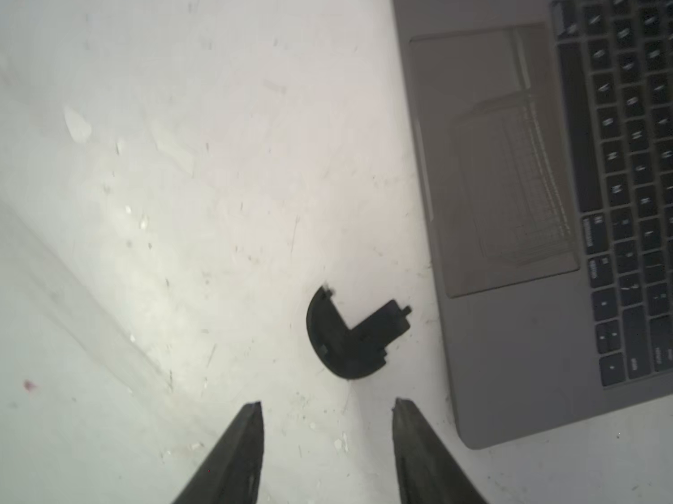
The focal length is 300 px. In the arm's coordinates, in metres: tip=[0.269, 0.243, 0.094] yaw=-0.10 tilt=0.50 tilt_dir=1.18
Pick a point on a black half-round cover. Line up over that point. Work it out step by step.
Black half-round cover: pixel (347, 343)
Spot straight below the gripper: (305, 345)
Gap right in the image ~ 0.024 m
Gap up in the image ~ 0.000 m
Image right, in the arm's axes = (cos(yaw), sin(yaw)) = (cos(-0.10), sin(-0.10)) = (0.995, -0.100)
Image up, in the arm's axes = (-sin(yaw), cos(yaw)) = (0.100, 0.995)
Move = gap right * image right + gap up * image up = 0.024 * (0.995, -0.100) + 0.000 * (0.100, 0.995) = (0.024, -0.002) m
Goal = tip + move = (0.269, 0.243) + (0.024, -0.002) = (0.293, 0.241) m
Length of the move = sqrt(0.024**2 + (-0.002)**2) = 0.024 m
Lined up to begin with (within 0.02 m)? 0.024 >= 0.02, so no
